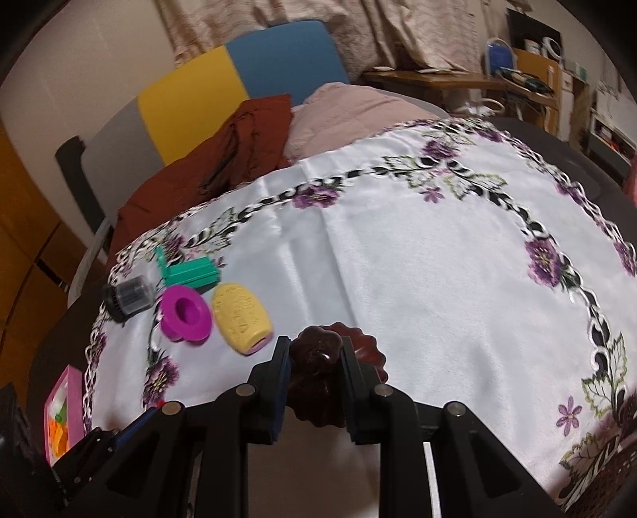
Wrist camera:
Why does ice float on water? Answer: Ice floats because it is less dense than liquid water.
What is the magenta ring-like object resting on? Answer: The magenta object is resting on the white floral cloth.
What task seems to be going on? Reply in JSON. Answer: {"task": "picking up or placing a dark brown object on a table with a gripper"}
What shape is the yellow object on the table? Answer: The yellow object is a rounded oval.
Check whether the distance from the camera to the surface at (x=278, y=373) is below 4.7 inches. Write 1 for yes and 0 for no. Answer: 1
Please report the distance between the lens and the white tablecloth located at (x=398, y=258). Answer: Roughly 8.3 inches
